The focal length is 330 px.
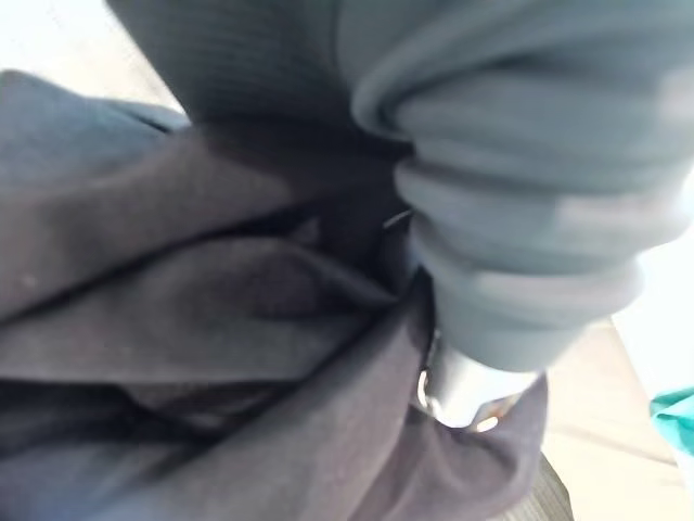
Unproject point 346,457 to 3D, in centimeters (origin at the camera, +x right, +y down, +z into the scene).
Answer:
(-0.2, 4.1, 7.3)

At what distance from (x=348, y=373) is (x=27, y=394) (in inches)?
2.74

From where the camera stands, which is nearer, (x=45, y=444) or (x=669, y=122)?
(x=669, y=122)

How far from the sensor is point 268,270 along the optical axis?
77mm

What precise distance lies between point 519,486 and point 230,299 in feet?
0.34

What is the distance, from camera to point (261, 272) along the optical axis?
3.00 inches

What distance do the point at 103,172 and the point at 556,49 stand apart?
0.09m

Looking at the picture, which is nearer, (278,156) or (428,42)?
(428,42)

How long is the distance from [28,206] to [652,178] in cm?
11.4

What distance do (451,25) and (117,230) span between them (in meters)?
0.08

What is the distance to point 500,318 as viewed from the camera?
0.228 feet

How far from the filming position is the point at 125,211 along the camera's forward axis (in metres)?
0.07

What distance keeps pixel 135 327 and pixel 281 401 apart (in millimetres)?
35

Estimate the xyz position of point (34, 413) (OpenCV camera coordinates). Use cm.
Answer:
(-6.9, 3.0, 7.0)

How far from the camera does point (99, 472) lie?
0.07m

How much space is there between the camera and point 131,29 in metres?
0.06

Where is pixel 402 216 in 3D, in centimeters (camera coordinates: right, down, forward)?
(1.3, -1.6, 9.4)

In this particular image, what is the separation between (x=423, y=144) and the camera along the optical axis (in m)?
0.06

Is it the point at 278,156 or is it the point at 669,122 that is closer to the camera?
the point at 669,122

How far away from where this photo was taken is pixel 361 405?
7.5cm

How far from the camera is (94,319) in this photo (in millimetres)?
68
